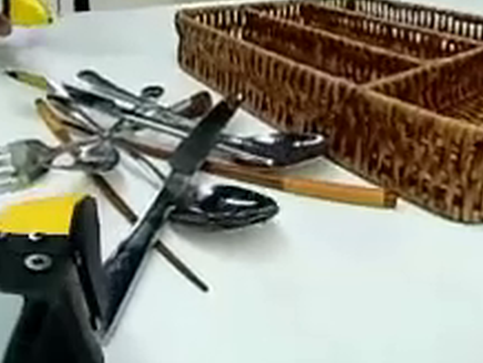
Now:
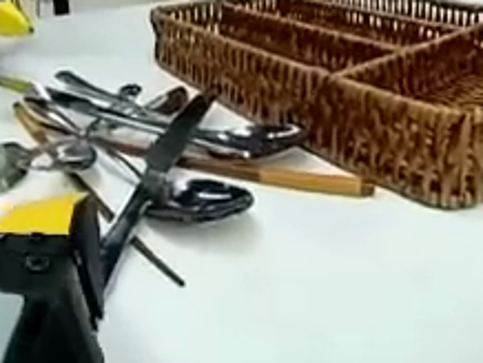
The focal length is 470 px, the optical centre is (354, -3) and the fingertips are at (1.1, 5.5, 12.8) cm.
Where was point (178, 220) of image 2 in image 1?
[202, 225]
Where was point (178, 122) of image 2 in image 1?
[202, 127]
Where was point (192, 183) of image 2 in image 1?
[218, 189]
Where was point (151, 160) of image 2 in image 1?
[176, 163]
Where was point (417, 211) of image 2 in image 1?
[439, 224]
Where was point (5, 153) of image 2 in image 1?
[26, 150]
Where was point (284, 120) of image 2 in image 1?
[309, 129]
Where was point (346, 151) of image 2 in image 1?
[370, 162]
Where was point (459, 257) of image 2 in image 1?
[479, 271]
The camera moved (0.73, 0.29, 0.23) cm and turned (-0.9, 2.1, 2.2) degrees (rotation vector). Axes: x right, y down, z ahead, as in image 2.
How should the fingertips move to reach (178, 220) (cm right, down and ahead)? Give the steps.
Match in image 1: (202, 225)
Lens distortion: too large to triangulate
Depth ≈ 18.3 cm
Right of the camera ≈ -7.9 cm
Down from the camera ≈ 10.0 cm
Offset = (right, down, depth) - fingertips = (-7.9, 10.0, 18.3) - (1.1, 5.5, 12.8) = (-9.0, 4.5, 5.5) cm
Between the fingers? no
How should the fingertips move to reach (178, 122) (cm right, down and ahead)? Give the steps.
Match in image 1: (202, 127)
Lens distortion: too large to triangulate
Depth ≈ 26.6 cm
Right of the camera ≈ -10.8 cm
Down from the camera ≈ 7.7 cm
Offset = (right, down, depth) - fingertips = (-10.8, 7.7, 26.6) - (1.1, 5.5, 12.8) = (-11.9, 2.2, 13.8) cm
Between the fingers? no
